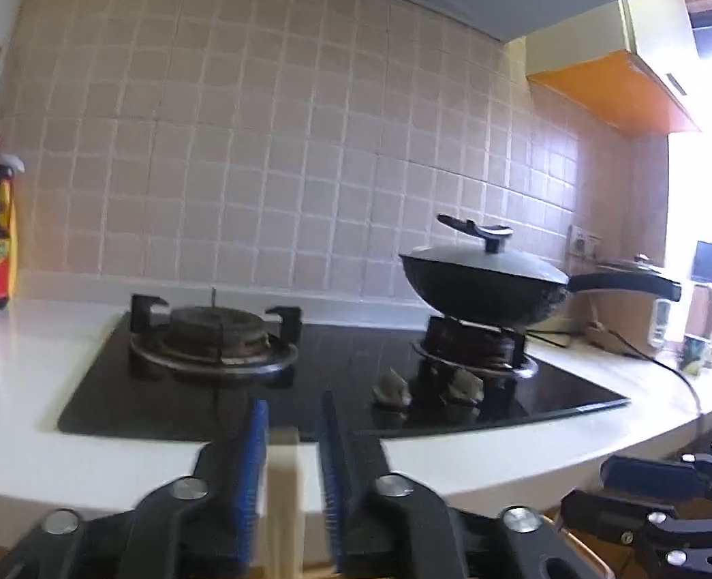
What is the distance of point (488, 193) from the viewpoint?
98.4 centimetres

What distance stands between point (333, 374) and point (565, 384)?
37.6 centimetres

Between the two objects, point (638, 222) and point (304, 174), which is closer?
point (304, 174)

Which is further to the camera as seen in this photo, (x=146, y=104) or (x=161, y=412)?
(x=146, y=104)

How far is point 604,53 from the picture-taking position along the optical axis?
738 millimetres

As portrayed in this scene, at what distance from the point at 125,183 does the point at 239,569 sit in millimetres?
774

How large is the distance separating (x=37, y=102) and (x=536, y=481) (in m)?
0.96

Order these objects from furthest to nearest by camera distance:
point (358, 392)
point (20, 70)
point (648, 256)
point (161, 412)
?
point (648, 256)
point (20, 70)
point (358, 392)
point (161, 412)

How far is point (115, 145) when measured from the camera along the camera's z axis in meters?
0.65

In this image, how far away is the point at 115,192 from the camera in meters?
0.67

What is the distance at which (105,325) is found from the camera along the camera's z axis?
0.54 m

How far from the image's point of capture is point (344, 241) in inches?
33.77

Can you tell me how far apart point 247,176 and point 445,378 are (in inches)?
20.10

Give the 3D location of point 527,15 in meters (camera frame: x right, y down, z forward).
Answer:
(0.437, -0.651, 0.792)

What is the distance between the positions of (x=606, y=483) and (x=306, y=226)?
725mm

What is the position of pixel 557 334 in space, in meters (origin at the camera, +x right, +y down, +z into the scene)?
(0.582, 0.121, 1.100)

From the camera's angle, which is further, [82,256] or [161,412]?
[82,256]

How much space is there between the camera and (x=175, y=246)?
72.8 centimetres

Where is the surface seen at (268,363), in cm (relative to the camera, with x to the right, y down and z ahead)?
(-10.3, 8.7, 48.3)

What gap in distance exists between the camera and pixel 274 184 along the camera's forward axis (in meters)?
0.78

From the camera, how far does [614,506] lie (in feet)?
0.42

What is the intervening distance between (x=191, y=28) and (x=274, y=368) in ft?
2.21

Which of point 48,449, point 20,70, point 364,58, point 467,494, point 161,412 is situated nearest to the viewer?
point 48,449
